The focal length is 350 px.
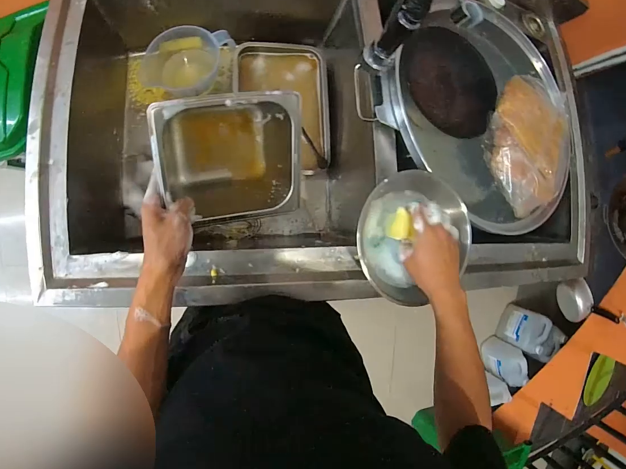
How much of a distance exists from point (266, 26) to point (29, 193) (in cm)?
62.7

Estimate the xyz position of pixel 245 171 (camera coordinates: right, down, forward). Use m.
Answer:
(-0.096, -0.092, 0.491)

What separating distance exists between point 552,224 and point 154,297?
2.768 feet

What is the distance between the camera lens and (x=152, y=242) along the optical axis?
0.359 m

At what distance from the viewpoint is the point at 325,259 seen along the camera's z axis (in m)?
0.544

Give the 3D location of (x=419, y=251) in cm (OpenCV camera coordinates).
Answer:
(14.5, 2.1, 45.7)

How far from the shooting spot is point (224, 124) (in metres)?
0.465

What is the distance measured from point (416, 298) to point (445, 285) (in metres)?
0.074

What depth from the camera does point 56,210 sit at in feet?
1.450

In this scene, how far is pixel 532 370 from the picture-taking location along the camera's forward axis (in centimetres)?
127.9

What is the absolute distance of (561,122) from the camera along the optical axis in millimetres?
587

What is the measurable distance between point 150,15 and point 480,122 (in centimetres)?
76.2

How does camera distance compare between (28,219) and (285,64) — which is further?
(285,64)

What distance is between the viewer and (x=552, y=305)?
1274 millimetres

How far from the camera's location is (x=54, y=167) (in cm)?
43.7

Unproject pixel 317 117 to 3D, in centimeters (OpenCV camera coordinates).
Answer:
(1.6, -26.6, 76.2)

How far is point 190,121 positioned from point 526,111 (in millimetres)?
621

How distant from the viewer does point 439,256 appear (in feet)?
1.475

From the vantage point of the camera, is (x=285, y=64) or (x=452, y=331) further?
(x=285, y=64)

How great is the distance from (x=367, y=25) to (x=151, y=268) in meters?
0.544
